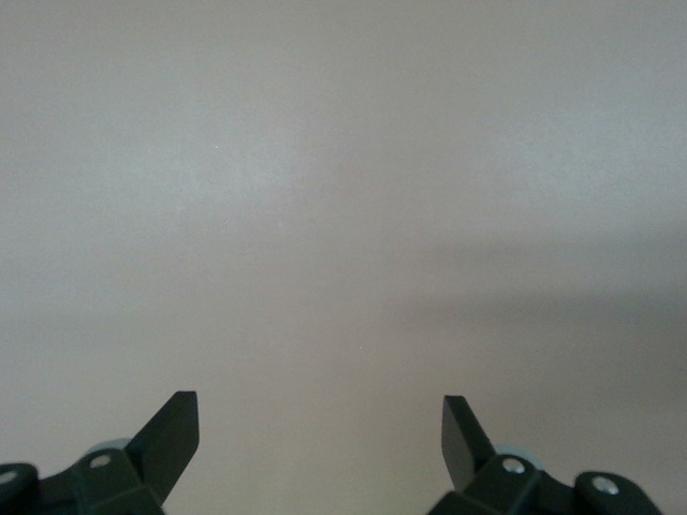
(1) Estimate depth: the spot at pixel (559, 104). A rough figure will do.
Solution: 0.55m
(2) Please tell me the depth of the spot at pixel (502, 47) as seen from the camera. A rough figure will do.
Solution: 0.54m
(3) Could you tell me how far apart the spot at pixel (188, 443) and the spot at pixel (269, 361) really are? A rough figure will do.
Solution: 0.47m
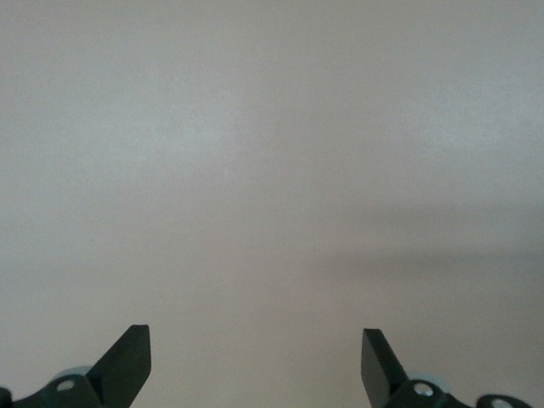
(4) Estimate depth: the spot at pixel (167, 238). A rough figure will do.
Solution: 0.62m
(5) Please tell me the depth of the spot at pixel (520, 225) as seen from the camera. A rough figure will do.
Solution: 0.59m
(6) Could you tell me how far apart the spot at pixel (313, 349) and the spot at pixel (167, 238) really are? A rough figure will do.
Solution: 0.32m
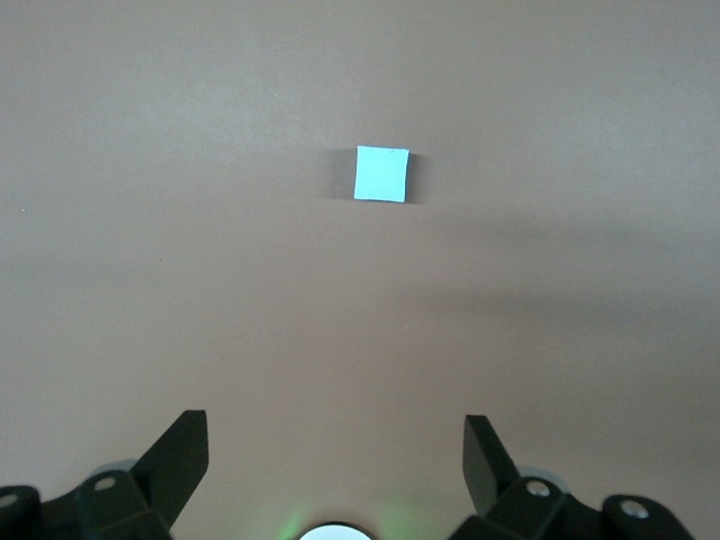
(7) Estimate depth: the spot at pixel (47, 47). A rough figure will do.
Solution: 0.54m
(8) Please tell me the depth of the spot at pixel (417, 305) as seen from the camera. A rough figure will do.
Solution: 0.59m
(9) Could you tell me how far apart the spot at pixel (417, 305) and the spot at pixel (453, 368) really are? A rough figure will do.
Solution: 0.11m
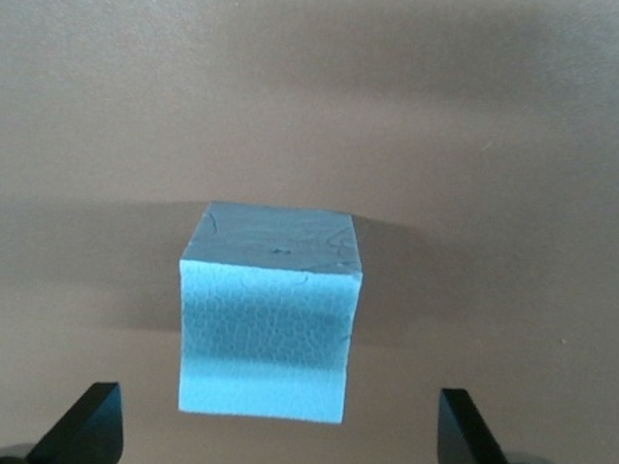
(10) Estimate depth: the spot at pixel (381, 434). A rough figure will do.
Solution: 0.26m
(11) Please tell me the depth of the spot at pixel (296, 214) as seen from the camera. A rough figure will do.
Solution: 0.21m
(12) Could you tell me how far apart the spot at pixel (416, 306) and the spot at pixel (347, 150) really are? A rough figure will do.
Solution: 0.08m
